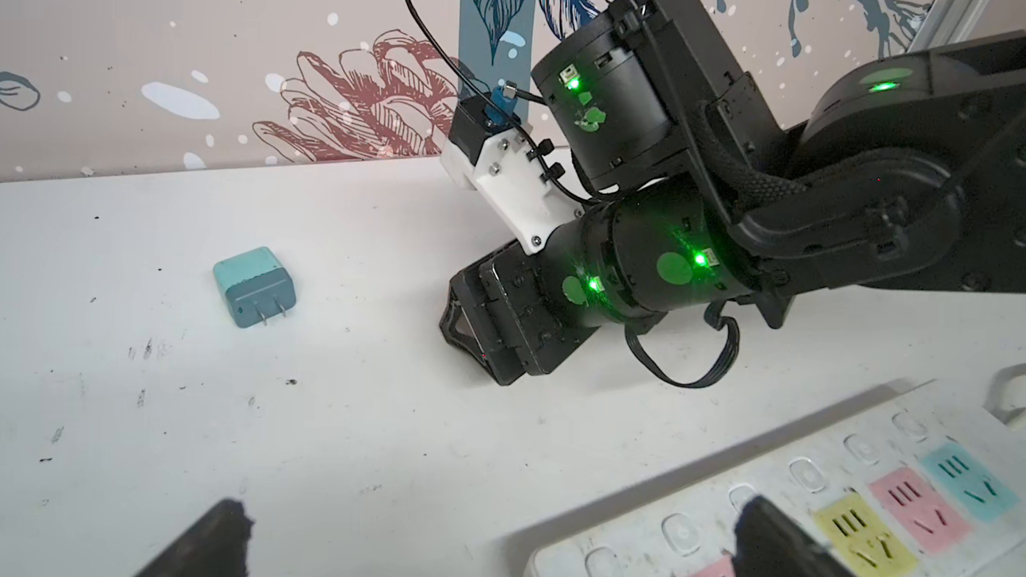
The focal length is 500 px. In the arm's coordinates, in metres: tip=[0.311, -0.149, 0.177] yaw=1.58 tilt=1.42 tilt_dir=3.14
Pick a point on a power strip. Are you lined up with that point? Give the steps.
Power strip: pixel (915, 486)
Going straight down, the gripper lands: below the picture
Error right in the picture ~ 0.240 m
Error up in the picture ~ 0.093 m
Picture right, in the arm's axes = (cos(yaw), sin(yaw)) = (cos(1.58), sin(1.58)) = (-0.009, 1.000)
Picture up, in the arm's axes = (-sin(yaw), cos(yaw)) = (-1.000, -0.009)
Move = error right * picture right + error up * picture up = 0.240 * (-0.009, 1.000) + 0.093 * (-1.000, -0.009) = (-0.095, 0.239) m
Target = tip + move = (0.311, -0.149) + (-0.095, 0.239) = (0.216, 0.090) m
Length of the move = sqrt((-0.095)**2 + 0.239**2) = 0.257 m
Lined up (within 0.02 m)? 0.257 >= 0.02, so no
